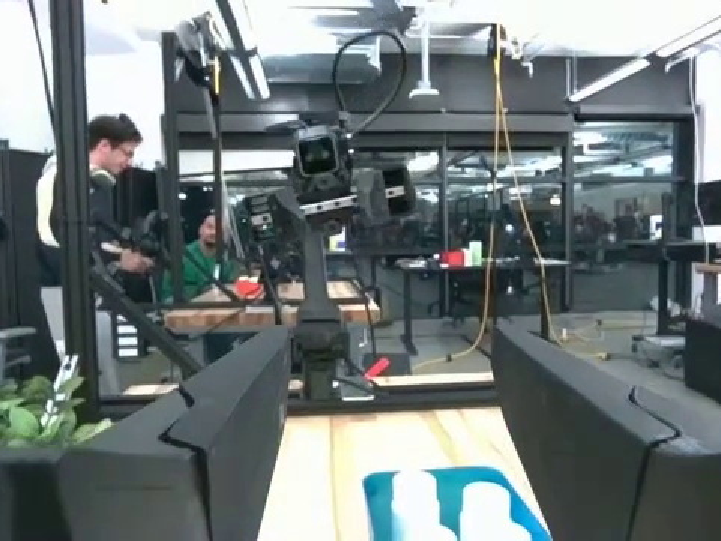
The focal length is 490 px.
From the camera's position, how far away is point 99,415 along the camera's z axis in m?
0.738

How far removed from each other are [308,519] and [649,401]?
1.580 feet

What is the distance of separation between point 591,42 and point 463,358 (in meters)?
3.232

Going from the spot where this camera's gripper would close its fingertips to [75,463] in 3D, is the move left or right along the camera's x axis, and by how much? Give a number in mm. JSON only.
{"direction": "left", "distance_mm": 30}

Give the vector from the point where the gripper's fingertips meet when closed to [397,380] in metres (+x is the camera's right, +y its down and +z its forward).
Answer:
(0.060, 0.190, 0.817)

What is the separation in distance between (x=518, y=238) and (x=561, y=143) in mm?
1055

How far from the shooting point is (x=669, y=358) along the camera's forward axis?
4.011m

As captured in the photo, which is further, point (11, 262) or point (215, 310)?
point (11, 262)

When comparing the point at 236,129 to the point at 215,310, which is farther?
the point at 236,129

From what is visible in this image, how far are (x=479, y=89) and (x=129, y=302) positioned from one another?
4.827 m

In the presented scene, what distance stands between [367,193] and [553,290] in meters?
5.123

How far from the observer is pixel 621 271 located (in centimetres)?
528.0

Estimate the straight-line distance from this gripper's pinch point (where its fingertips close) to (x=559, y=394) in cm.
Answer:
3.8

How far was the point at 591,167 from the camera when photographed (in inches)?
197.16

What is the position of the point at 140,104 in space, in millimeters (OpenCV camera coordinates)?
(-1617, -1221, 3546)

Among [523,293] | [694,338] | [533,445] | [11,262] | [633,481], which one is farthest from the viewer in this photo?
[523,293]

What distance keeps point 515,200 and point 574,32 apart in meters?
1.609

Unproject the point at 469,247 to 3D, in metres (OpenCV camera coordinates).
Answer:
(1.042, -0.225, 4.682)

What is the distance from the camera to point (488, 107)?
491.5 cm

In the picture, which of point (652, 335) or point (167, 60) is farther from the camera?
point (652, 335)

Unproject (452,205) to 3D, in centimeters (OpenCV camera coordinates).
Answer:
(93.5, -66.3, 494.9)

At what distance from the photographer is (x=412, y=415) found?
760mm

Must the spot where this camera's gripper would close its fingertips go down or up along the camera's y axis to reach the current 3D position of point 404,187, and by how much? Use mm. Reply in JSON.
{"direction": "up", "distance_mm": 110}

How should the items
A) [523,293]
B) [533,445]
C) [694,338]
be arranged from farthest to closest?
1. [523,293]
2. [694,338]
3. [533,445]

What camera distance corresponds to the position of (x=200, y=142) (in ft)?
13.286

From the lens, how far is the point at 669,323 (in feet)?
14.666

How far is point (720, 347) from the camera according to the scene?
3110 mm
